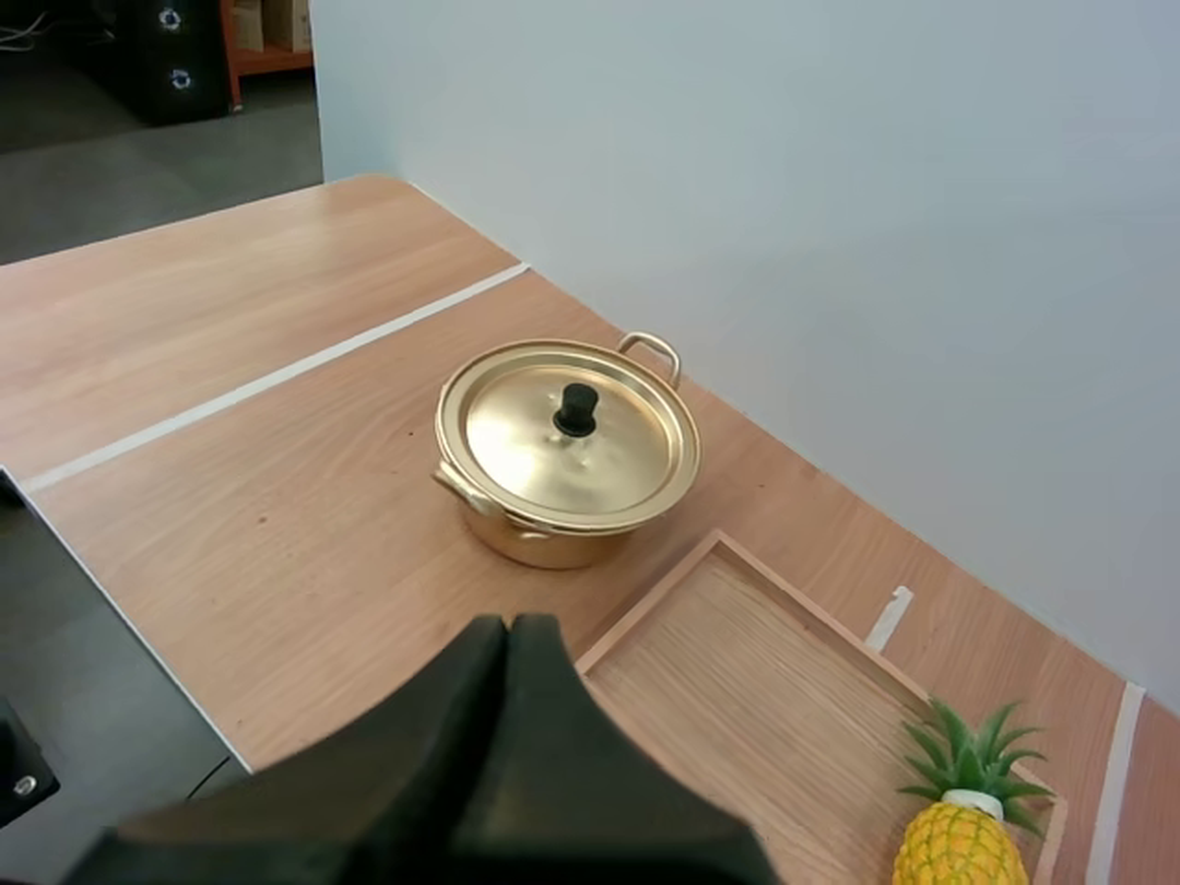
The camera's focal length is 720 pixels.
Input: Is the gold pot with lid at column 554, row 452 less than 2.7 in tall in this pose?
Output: no
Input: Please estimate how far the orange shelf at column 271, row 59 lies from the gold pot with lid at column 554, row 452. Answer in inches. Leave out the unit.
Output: 91.5
